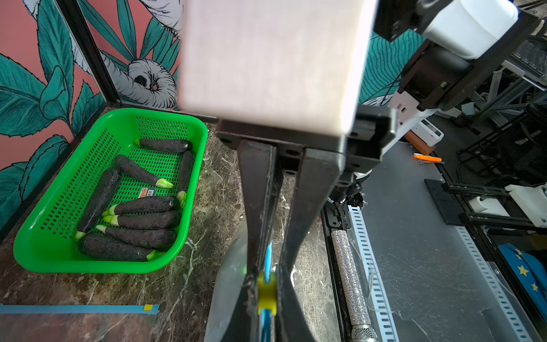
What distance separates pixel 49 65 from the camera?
491 millimetres

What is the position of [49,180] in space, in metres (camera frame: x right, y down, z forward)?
(-0.567, 0.036, 0.495)

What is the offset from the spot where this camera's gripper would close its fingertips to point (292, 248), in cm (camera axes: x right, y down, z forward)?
(1.2, -1.0, 0.4)

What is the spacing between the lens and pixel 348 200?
1.968 ft

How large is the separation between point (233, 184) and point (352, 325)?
1.357 ft

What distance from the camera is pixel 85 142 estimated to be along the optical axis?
445 mm

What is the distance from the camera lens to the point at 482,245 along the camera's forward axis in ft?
1.99

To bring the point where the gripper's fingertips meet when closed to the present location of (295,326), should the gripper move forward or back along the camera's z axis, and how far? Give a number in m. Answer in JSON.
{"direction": "back", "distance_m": 0.035}

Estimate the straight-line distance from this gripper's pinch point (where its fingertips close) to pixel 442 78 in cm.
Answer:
35.0

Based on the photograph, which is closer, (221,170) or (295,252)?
(295,252)

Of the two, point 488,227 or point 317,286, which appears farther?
point 488,227

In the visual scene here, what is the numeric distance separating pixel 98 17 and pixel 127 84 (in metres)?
0.19

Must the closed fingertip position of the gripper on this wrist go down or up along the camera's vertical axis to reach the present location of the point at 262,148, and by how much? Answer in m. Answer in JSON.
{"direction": "up", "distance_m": 0.059}

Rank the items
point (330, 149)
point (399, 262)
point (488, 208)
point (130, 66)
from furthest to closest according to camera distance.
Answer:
point (488, 208), point (130, 66), point (399, 262), point (330, 149)

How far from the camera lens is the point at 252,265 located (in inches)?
3.68

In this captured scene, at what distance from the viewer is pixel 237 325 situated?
6.1cm

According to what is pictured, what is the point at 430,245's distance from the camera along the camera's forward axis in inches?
22.37

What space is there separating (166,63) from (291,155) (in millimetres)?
697

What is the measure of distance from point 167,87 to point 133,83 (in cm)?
12.0

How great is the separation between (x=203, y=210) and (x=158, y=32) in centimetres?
49.8

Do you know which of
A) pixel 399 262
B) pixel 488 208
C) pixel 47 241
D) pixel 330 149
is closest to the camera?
pixel 330 149

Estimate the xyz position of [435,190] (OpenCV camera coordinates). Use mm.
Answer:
(616, 85, 704)

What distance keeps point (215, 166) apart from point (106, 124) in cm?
29.1

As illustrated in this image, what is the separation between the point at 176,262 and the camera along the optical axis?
425 millimetres

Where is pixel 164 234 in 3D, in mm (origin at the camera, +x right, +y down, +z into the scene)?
(-222, 137, 411)

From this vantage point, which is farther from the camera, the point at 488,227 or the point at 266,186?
the point at 488,227

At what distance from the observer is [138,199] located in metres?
0.45
